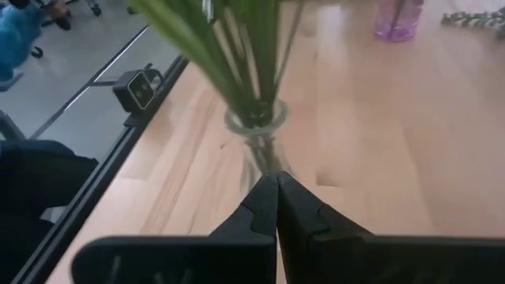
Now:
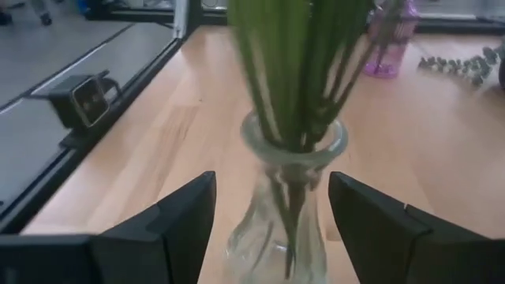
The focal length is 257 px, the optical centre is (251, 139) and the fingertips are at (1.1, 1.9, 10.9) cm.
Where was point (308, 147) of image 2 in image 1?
[267, 121]
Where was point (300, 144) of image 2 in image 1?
[261, 120]
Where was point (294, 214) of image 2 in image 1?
[268, 167]
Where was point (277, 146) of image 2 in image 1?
[247, 125]
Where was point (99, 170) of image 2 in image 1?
[153, 142]
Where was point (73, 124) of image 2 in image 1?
[131, 108]
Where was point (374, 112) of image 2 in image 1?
[382, 78]
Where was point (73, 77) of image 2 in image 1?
[128, 72]
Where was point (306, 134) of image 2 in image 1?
[262, 114]
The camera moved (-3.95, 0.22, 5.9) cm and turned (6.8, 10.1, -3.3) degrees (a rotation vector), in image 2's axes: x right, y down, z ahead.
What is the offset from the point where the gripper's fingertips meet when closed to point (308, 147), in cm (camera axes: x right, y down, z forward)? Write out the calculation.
In image 1: (267, 121)
Lens distortion: small
With the camera's turn undone = (267, 121) rotated by (-6.8, -10.1, 3.3) degrees = (222, 151)
Disparity in x = 222 - 308 = -86 px
Pixels from centre = 222 - 251 = -29 px
Depth = (focal length * move right - pixels from centre * move ahead) / disparity = (257 * (-3.95) - (-29) * 5.9) / (-86) = (-1015.15 - (-171.1)) / (-86) = -844.05 / (-86) = 9.8 cm
Right of the camera = (x - centre x) * depth / focal length = (308 - 251) * 9.8 / 257 = 2.2 cm
Down from the camera = (y - centre y) * depth / focal length = (147 - 139) * 9.8 / 257 = 0.3 cm
From the fingertips = (right, down, depth) - fingertips = (2.2, 0.3, 9.8) - (1.1, 1.9, 10.9) = (1.1, -1.6, -1.1) cm
Between the fingers? no
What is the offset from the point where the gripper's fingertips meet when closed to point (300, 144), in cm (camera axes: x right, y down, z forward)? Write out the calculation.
In image 1: (261, 120)
Lens distortion: small
With the camera's turn undone = (261, 120) rotated by (-6.8, -10.1, 3.3) degrees = (216, 150)
Disparity in x = 216 - 300 = -84 px
Pixels from centre = 216 - 251 = -35 px
Depth = (focal length * move right - pixels from centre * move ahead) / disparity = (257 * (-3.95) - (-35) * 5.9) / (-84) = (-1015.15 - (-206.5)) / (-84) = -808.65 / (-84) = 9.6 cm
Right of the camera = (x - centre x) * depth / focal length = (300 - 251) * 9.6 / 257 = 1.8 cm
Down from the camera = (y - centre y) * depth / focal length = (144 - 139) * 9.6 / 257 = 0.2 cm
From the fingertips = (right, down, depth) - fingertips = (1.8, 0.2, 9.6) - (1.1, 1.9, 10.9) = (0.7, -1.7, -1.3) cm
Between the fingers? no
